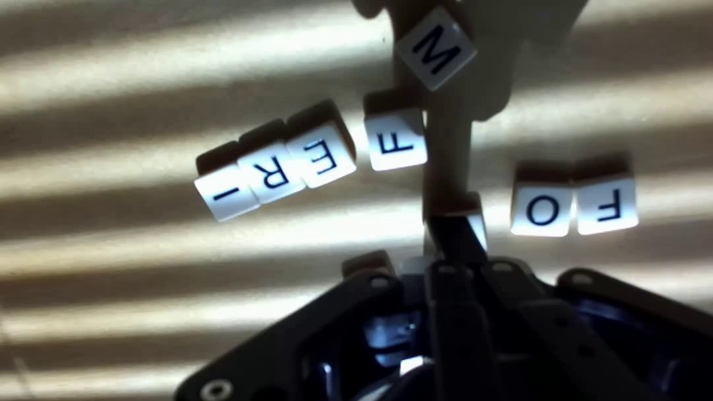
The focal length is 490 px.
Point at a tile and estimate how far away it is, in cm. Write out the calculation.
Position in the image: (434, 49)
Opposite edges: (412, 70), (460, 27)
Size in the image = √((460 - 412)² + (70 - 27)²) = 64 px
Real size ≈ 1.9 cm
Depth = focal length × real size / size in the image = 490 × 1.9 / 64 = 14.5 cm
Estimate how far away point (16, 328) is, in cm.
21.5
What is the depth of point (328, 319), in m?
0.106
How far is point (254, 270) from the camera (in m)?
0.190
